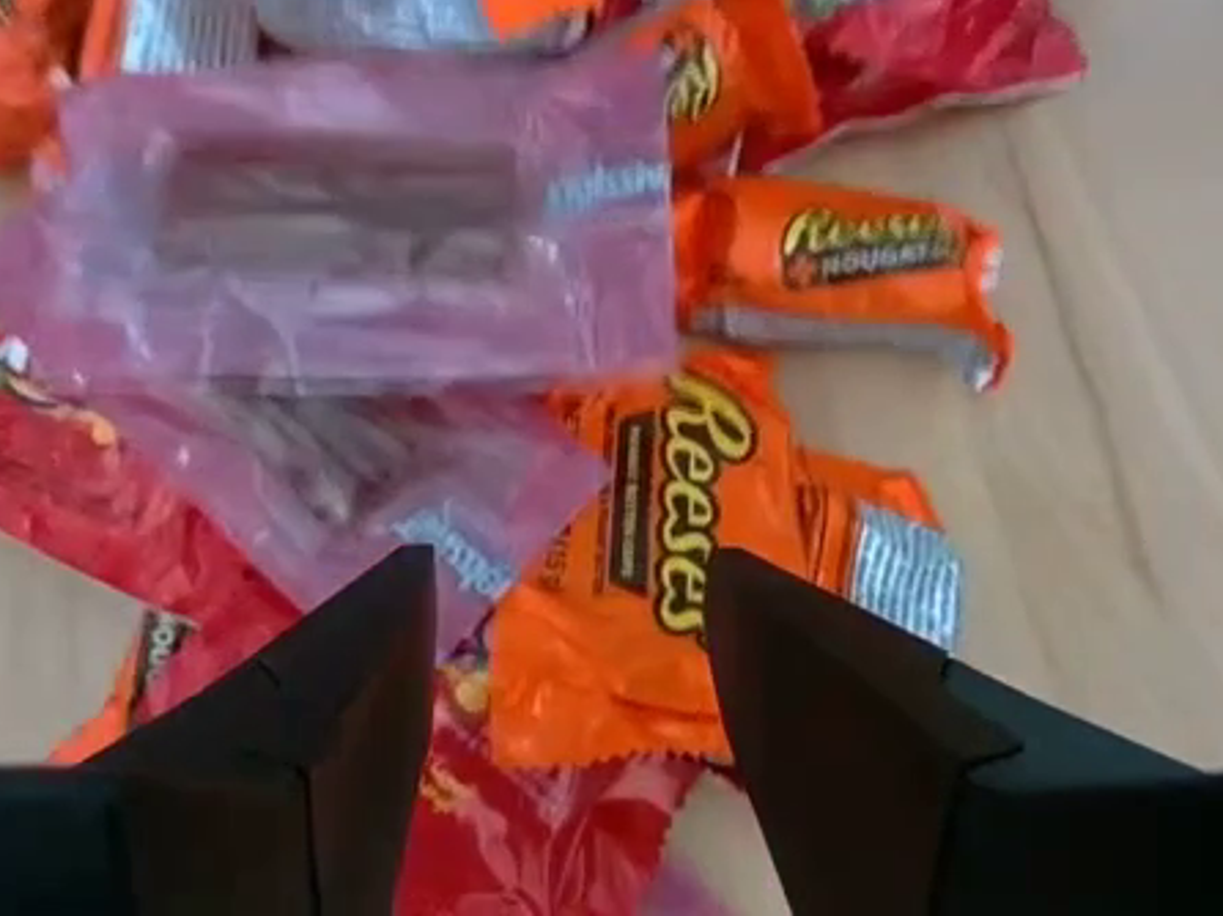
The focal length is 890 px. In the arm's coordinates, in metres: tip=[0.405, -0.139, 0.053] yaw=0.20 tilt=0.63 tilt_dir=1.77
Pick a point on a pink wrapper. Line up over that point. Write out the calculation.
Pink wrapper: pixel (341, 218)
Spot straight below the gripper: (570, 609)
Error right in the image ≈ -0.039 m
Error up in the image ≈ 0.066 m
Image right, in the arm's axes = (cos(yaw), sin(yaw)) = (cos(0.20), sin(0.20)) = (0.980, 0.199)
Image up, in the arm's axes = (-sin(yaw), cos(yaw)) = (-0.199, 0.980)
Move = error right * image right + error up * image up = -0.039 * (0.980, 0.199) + 0.066 * (-0.199, 0.980) = (-0.051, 0.057) m
Goal = tip + move = (0.405, -0.139) + (-0.051, 0.057) = (0.354, -0.082) m
Distance to move = sqrt((-0.051)^2 + 0.057^2) = 0.076 m
Lined up already (within 0.02 m)? 0.076 >= 0.02, so no
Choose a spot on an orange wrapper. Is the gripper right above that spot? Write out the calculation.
Orange wrapper: pixel (643, 574)
Spot straight below the gripper: (570, 609)
Error right in the image ≈ 0.012 m
Error up in the image ≈ 0.006 m
Image right, in the arm's axes = (cos(yaw), sin(yaw)) = (cos(0.20), sin(0.20)) = (0.980, 0.199)
Image up, in the arm's axes = (-sin(yaw), cos(yaw)) = (-0.199, 0.980)
Move = error right * image right + error up * image up = 0.012 * (0.980, 0.199) + 0.006 * (-0.199, 0.980) = (0.011, 0.008) m
Goal = tip + move = (0.405, -0.139) + (0.011, 0.008) = (0.416, -0.131) m
Distance to move = sqrt(0.011^2 + 0.008^2) = 0.014 m
Lined up (within 0.02 m)? 0.014 < 0.02, so yes
